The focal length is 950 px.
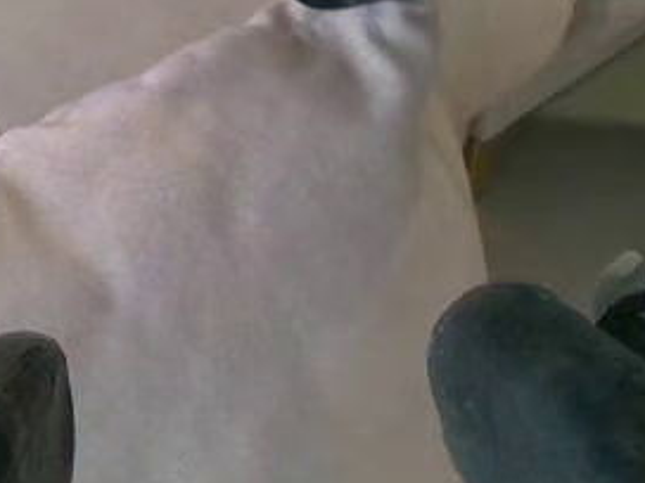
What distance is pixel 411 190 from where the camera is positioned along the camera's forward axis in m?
0.32

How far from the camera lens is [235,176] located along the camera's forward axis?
11.15 inches

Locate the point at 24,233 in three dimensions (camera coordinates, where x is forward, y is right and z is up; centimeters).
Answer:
(25.3, -8.1, 0.2)

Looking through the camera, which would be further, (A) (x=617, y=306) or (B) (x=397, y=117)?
(A) (x=617, y=306)

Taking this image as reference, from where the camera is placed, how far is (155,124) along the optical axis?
27.9 centimetres

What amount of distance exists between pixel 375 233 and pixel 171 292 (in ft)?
0.24

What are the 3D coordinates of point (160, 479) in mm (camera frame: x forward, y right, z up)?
(279, -48, -70)

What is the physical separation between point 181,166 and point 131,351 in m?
0.06

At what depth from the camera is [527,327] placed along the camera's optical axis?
0.09m

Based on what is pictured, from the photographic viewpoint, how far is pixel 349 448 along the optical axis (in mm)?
316

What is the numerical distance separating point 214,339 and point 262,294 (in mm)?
20

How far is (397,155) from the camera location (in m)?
0.32

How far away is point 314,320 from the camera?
0.30 meters

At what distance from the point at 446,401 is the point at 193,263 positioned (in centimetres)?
18.0

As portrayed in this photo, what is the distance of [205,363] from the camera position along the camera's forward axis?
0.916 ft

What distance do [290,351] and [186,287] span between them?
4.2 cm

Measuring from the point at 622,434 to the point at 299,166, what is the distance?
22.5 centimetres

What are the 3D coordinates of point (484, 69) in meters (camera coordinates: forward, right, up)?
(0.479, 0.076, 0.082)

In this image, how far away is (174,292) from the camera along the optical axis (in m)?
0.27
